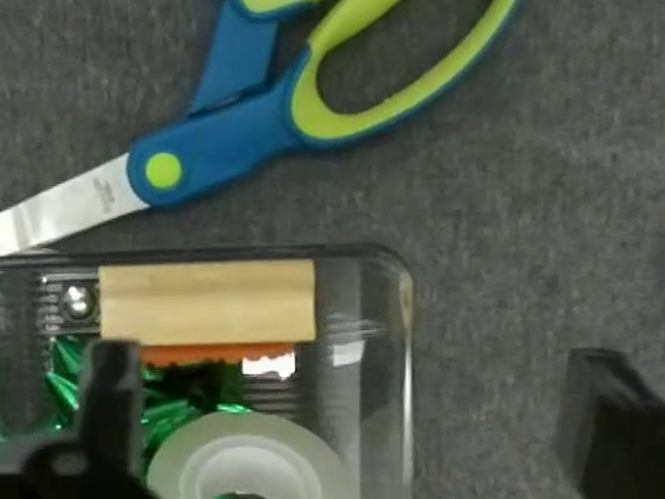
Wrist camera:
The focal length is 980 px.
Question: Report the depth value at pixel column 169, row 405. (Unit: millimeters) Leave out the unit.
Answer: 268

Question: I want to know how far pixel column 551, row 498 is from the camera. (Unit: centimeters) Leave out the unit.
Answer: 31.2

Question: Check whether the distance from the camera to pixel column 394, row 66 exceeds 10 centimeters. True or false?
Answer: true

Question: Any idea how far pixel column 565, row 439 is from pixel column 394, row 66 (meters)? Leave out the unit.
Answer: 0.140

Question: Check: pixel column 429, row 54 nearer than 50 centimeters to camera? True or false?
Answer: true

